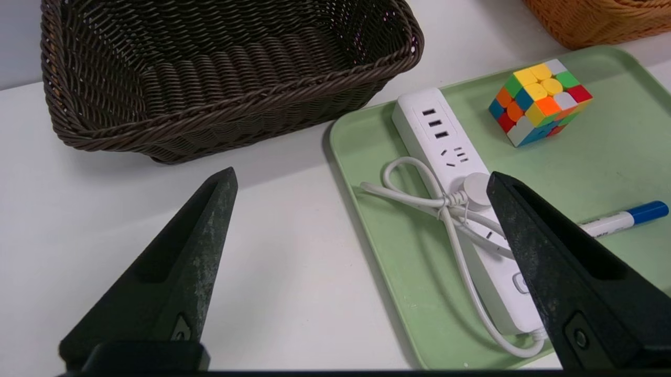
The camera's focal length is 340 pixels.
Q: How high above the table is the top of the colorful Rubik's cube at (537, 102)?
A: 5.9 cm.
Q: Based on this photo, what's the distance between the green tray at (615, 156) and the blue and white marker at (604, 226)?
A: 10.0 cm.
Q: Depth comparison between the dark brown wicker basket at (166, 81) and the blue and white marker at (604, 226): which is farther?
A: The dark brown wicker basket.
